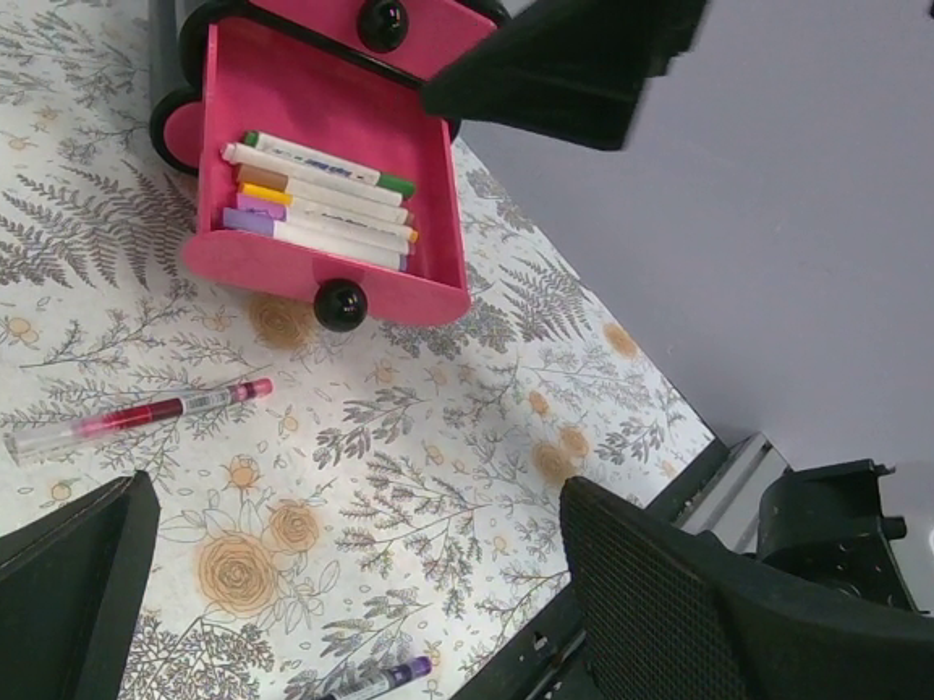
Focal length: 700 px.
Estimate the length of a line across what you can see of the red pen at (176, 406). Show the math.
Actual span ≈ 14.0 cm
Edge pixels: (8, 449), (271, 383)
Span in the image = √((271 − 8)² + (449 − 383)²) = 271 px
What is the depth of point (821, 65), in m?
0.579
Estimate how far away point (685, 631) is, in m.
0.090
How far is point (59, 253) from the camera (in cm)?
38.4
